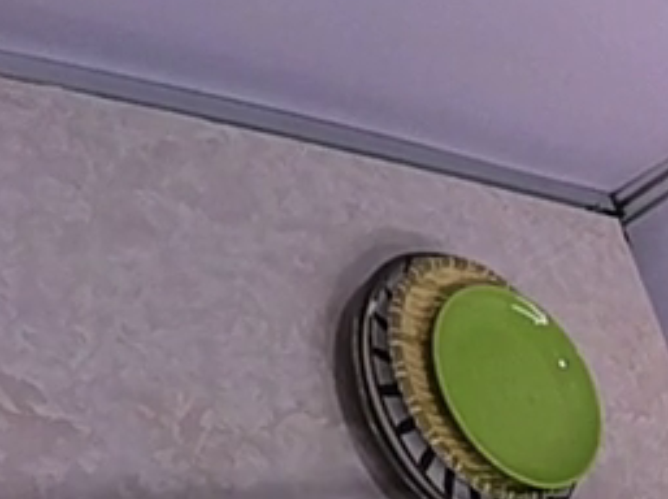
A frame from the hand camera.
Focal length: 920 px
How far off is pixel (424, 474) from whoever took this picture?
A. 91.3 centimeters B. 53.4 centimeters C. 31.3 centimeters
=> B.
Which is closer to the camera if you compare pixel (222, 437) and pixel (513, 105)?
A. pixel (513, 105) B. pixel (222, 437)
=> B.
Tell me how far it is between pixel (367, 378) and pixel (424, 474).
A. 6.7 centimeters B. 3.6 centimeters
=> A.
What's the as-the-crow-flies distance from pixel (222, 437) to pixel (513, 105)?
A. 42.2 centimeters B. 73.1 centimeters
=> A.
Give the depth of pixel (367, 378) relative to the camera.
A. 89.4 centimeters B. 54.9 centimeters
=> B.
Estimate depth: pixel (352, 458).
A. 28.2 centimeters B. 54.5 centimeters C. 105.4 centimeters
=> B.
